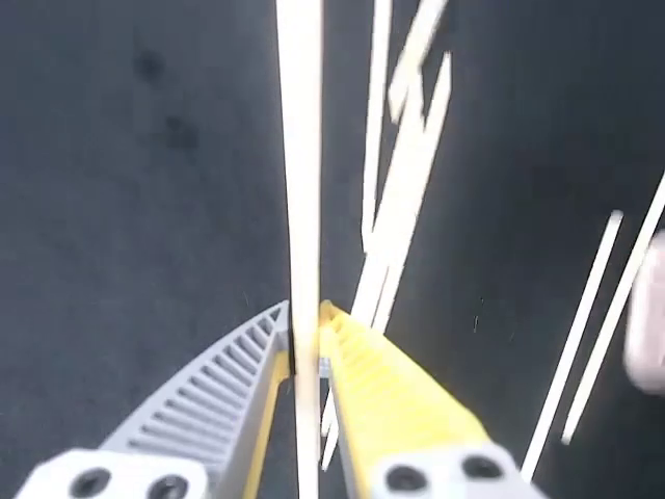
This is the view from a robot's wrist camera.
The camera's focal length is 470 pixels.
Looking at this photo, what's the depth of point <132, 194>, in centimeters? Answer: Approximately 28.0 cm.
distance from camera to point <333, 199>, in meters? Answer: Approximately 0.269 m.
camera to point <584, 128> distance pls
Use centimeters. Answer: Approximately 25.4 cm.
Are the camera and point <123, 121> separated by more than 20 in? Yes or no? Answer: No.
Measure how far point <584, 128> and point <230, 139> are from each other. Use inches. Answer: Approximately 7.6 in.
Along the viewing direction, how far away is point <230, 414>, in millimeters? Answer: Approximately 90 mm.
